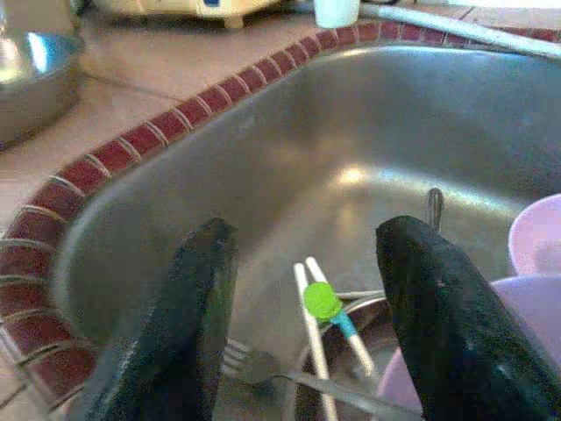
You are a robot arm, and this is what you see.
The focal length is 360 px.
The camera is separated from the fork at 262,369 by 235 mm.
The distance separating the spot at pixel 361,347 and the spot at pixel 134,175 is roughly 178 mm.
Comparing the spot at pixel 361,347 with the spot at pixel 397,227, the object at greater depth is the spot at pixel 361,347.
The distance from the camera to the spot at pixel 45,114 is 208 mm.
The spot at pixel 189,179 appears at a camera distance of 230 mm.
The camera's distance to the spot at pixel 134,175 comes out to 197 mm.
The depth at the spot at pixel 535,14 is 294 mm.
